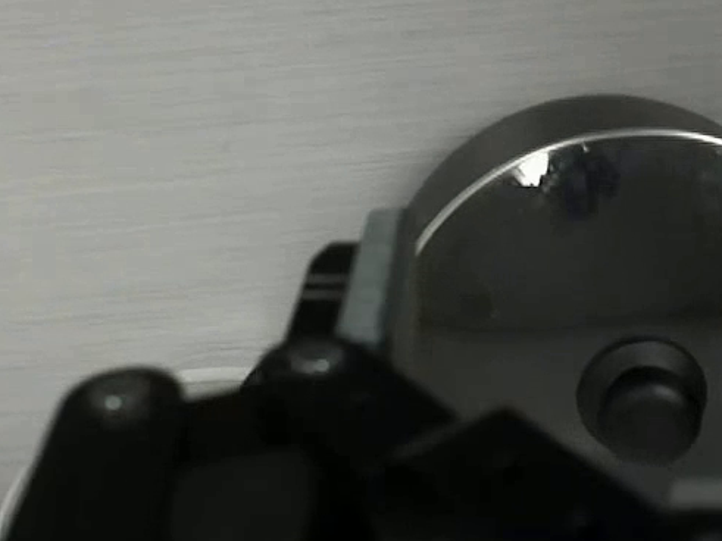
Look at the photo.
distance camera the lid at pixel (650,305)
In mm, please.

The lid at pixel (650,305) sits about 509 mm away.

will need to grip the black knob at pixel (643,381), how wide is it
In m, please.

roughly 0.058 m

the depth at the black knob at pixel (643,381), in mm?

Looks like 477 mm.

